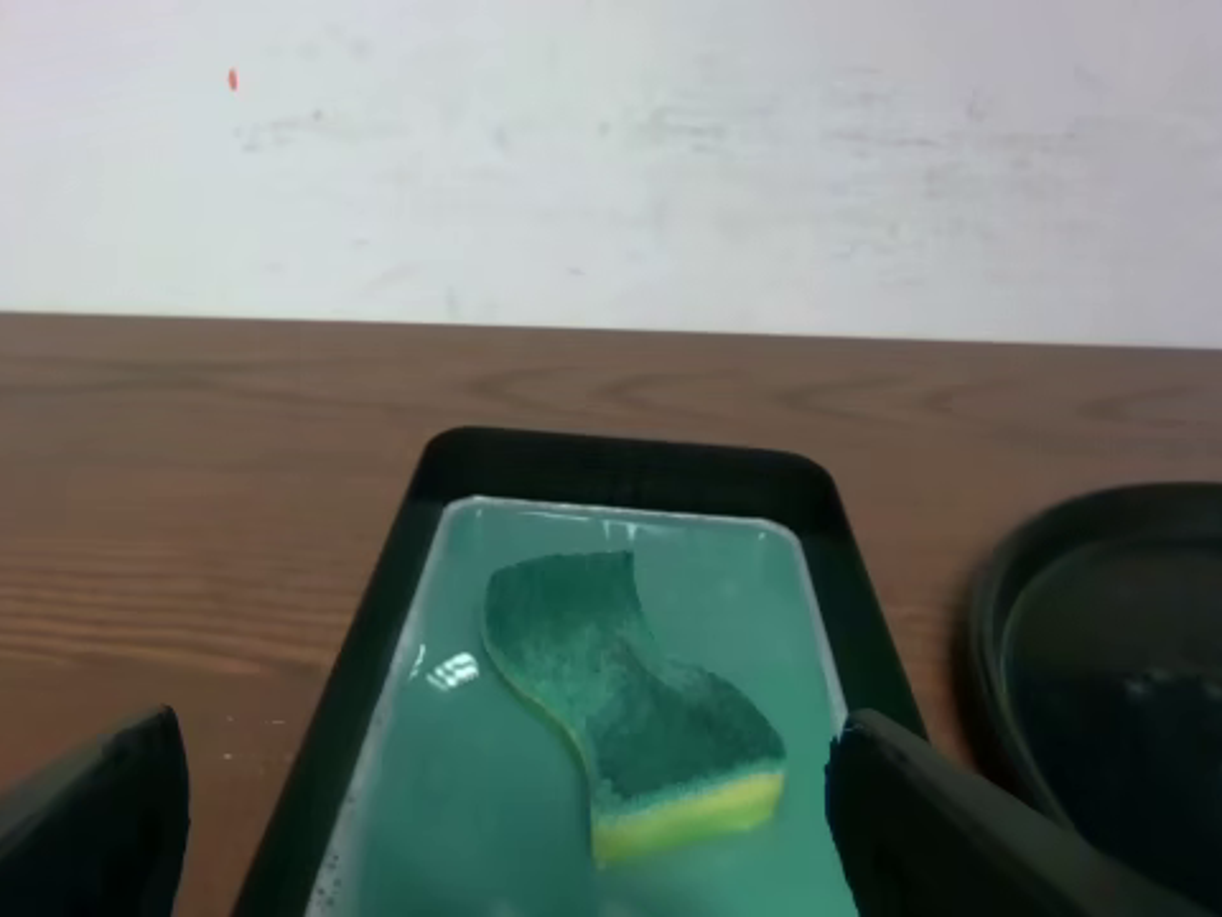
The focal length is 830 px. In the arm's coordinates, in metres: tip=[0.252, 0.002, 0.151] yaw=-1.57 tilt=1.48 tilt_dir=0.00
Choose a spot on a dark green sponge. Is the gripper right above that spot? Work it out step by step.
Dark green sponge: pixel (675, 742)
Where the gripper would land: below the image
Gap right in the image: about 0.056 m
Gap up in the image: about 0.109 m
Image right, in the arm's axes = (cos(yaw), sin(yaw)) = (cos(-1.57), sin(-1.57)) = (0.001, -1.000)
Image up, in the arm's axes = (-sin(yaw), cos(yaw)) = (1.000, 0.001)
Move = gap right * image right + gap up * image up = 0.056 * (0.001, -1.000) + 0.109 * (1.000, 0.001) = (0.109, -0.056) m
Goal = tip + move = (0.252, 0.002) + (0.109, -0.056) = (0.361, -0.054) m
Distance to move = sqrt(0.109^2 + (-0.056)^2) = 0.123 m
Lined up (within 0.02 m)? 0.123 >= 0.02, so no
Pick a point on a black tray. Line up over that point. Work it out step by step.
Black tray: pixel (484, 462)
Where the gripper would land: below the image
Gap right in the image: about -0.009 m
Gap up in the image: about 0.282 m
Image right, in the arm's axes = (cos(yaw), sin(yaw)) = (cos(-1.57), sin(-1.57)) = (0.001, -1.000)
Image up, in the arm's axes = (-sin(yaw), cos(yaw)) = (1.000, 0.001)
Move = gap right * image right + gap up * image up = -0.009 * (0.001, -1.000) + 0.282 * (1.000, 0.001) = (0.282, 0.009) m
Goal = tip + move = (0.252, 0.002) + (0.282, 0.009) = (0.534, 0.011) m
Distance to move = sqrt(0.282^2 + 0.009^2) = 0.282 m
Already lined up (within 0.02 m)? 0.282 >= 0.02, so no
